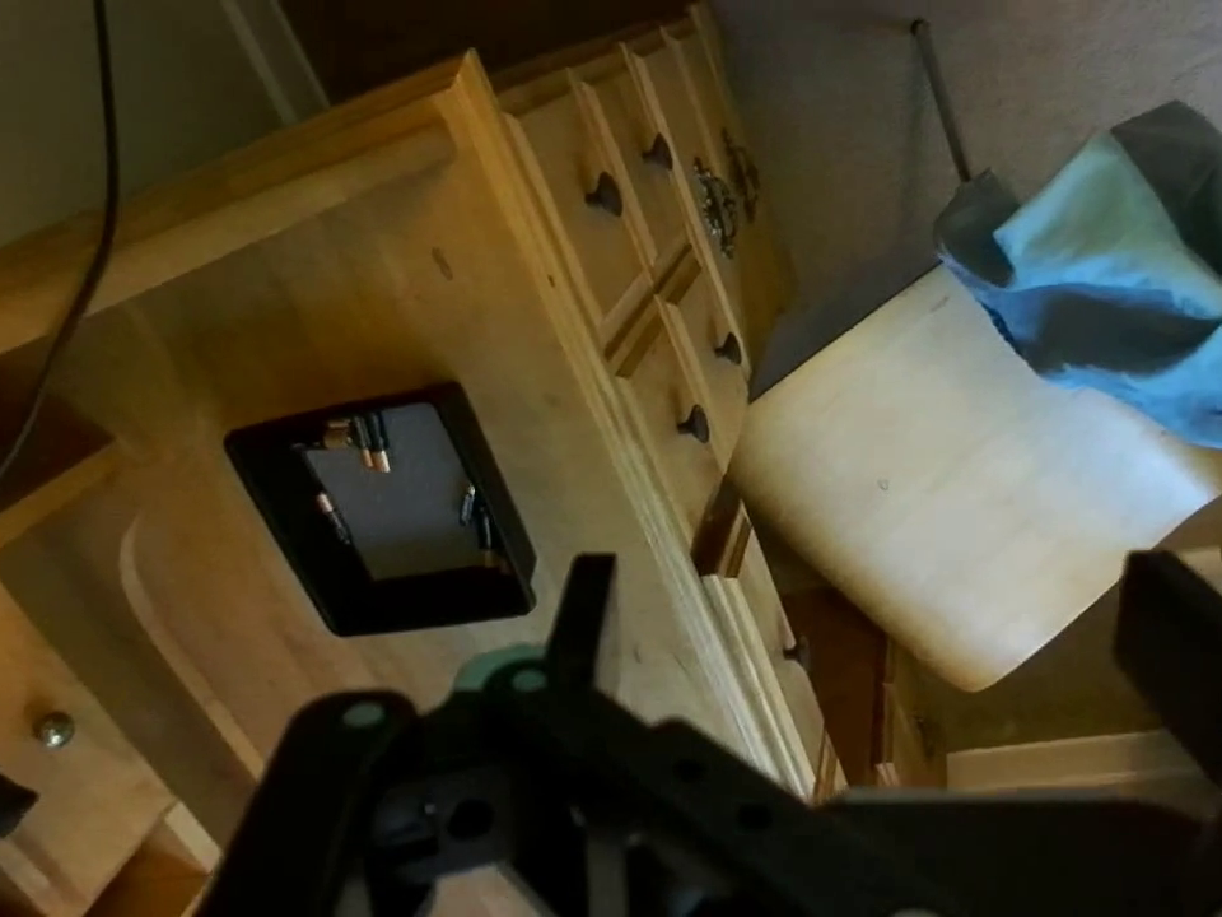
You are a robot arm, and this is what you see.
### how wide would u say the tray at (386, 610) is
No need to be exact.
roughly 174 mm

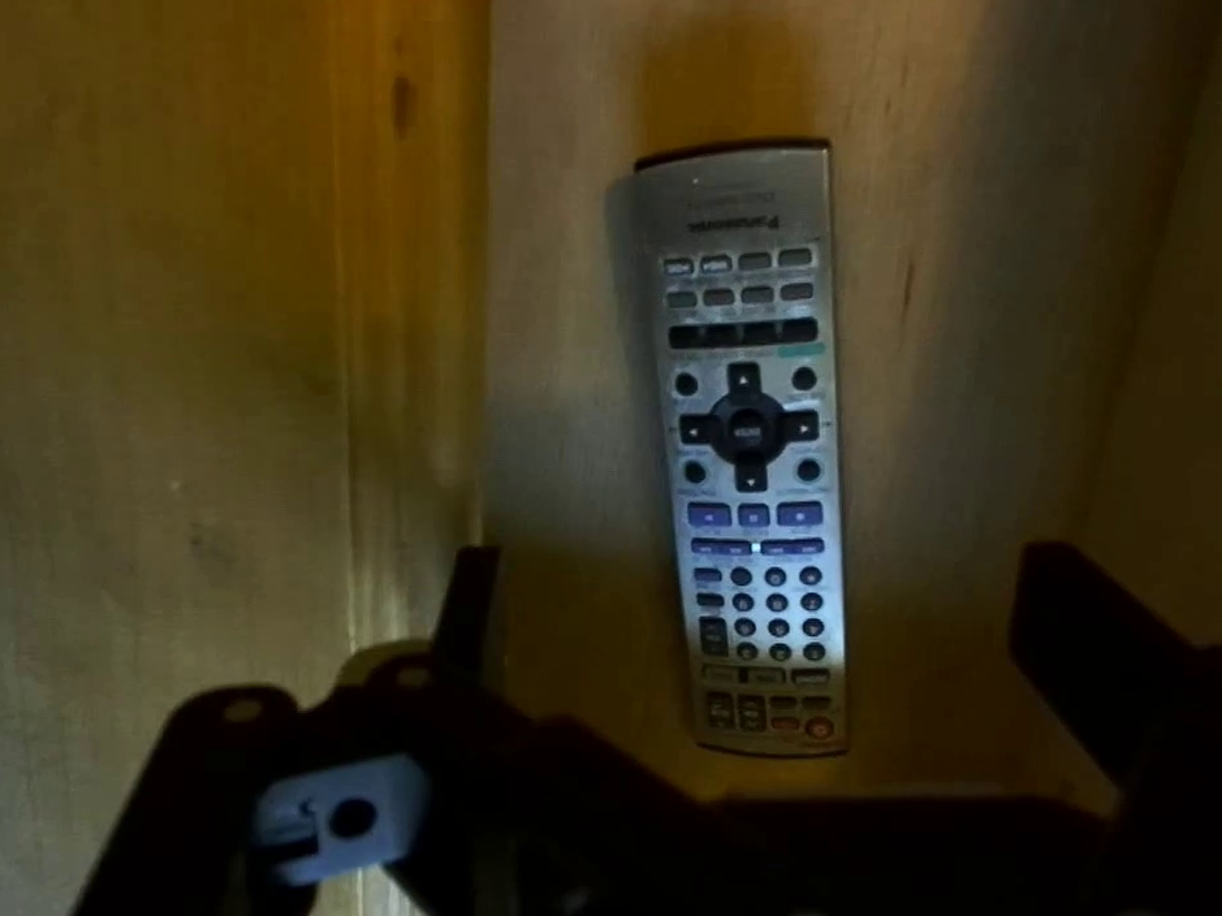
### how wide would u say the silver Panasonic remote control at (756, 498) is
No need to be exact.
roughly 49 mm

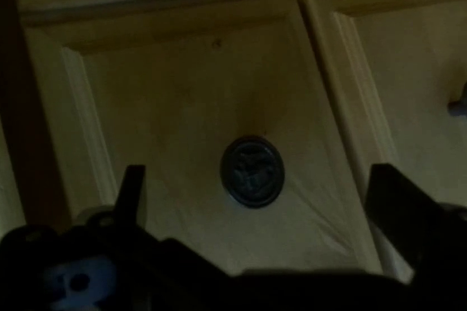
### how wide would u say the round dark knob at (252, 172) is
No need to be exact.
roughly 29 mm

